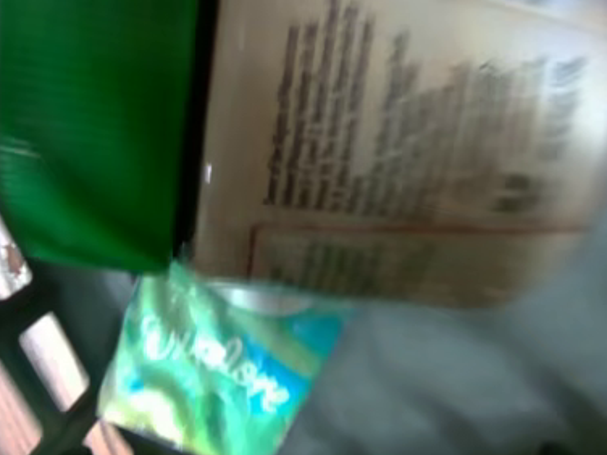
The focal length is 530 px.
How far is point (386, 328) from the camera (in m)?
0.16
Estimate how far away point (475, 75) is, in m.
0.06
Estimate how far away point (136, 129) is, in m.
0.07
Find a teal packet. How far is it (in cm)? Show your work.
Location: (225, 346)
Opposite edges: (124, 319), (305, 396)
Apparent span = sqrt((305 - 124)^2 + (396 - 319)^2) = 197 px
True span ≈ 5.1 cm
Depth = focal length * true span / apparent span = 530 * 5.1 / 197 = 13.7 cm
